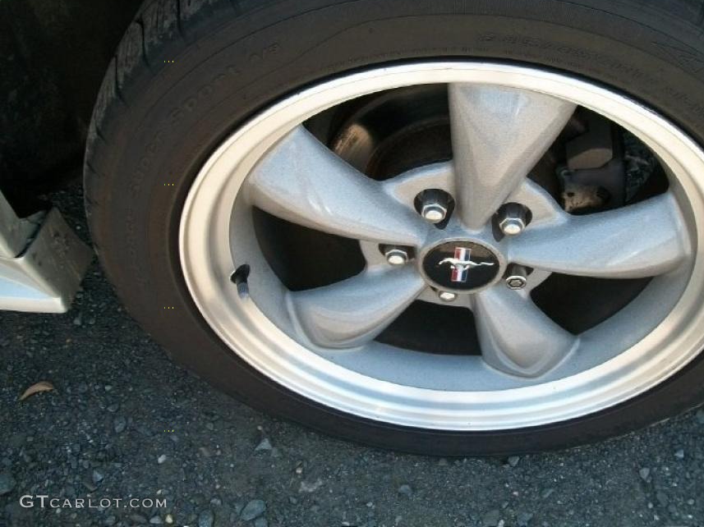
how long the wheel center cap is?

Approximately 65 mm.

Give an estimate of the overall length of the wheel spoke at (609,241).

Approximately 151 mm.

